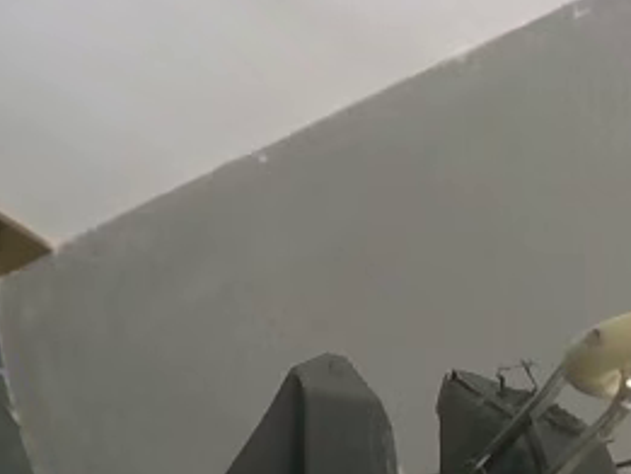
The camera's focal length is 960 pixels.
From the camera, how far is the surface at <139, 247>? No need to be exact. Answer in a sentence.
It's roughly 917 millimetres from the lens.
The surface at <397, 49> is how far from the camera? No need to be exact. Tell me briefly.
Depth: 808 millimetres.
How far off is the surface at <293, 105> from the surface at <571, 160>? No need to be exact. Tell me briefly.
Roughly 247 millimetres in a straight line.
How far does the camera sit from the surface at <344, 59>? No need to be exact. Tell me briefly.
Approximately 810 millimetres.
